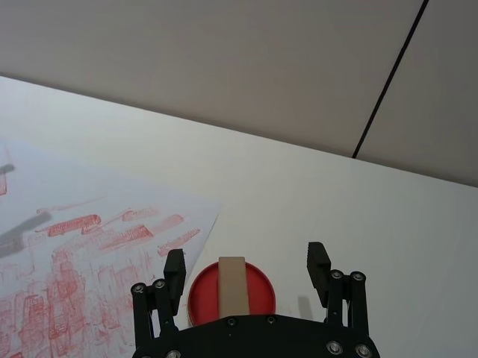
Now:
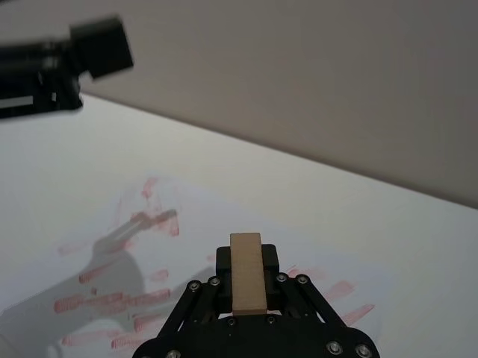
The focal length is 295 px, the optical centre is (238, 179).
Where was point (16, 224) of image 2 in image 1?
out of view
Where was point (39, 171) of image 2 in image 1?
out of view
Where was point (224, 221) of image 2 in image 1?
[63, 176]
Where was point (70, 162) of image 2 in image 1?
out of view
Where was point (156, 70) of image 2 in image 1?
out of view
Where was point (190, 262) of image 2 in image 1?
[19, 216]
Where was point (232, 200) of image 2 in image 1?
[75, 156]
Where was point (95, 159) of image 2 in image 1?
out of view
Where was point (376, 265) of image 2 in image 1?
[207, 198]
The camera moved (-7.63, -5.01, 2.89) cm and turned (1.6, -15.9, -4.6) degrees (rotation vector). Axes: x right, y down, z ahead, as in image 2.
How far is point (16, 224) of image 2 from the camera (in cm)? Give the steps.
Same point in image 1: out of view, so can't triangulate
Depth by eye ≈ 32.6 cm
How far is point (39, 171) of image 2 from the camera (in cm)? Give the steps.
Same point in image 1: out of view, so can't triangulate
Depth by eye ≈ 38.2 cm
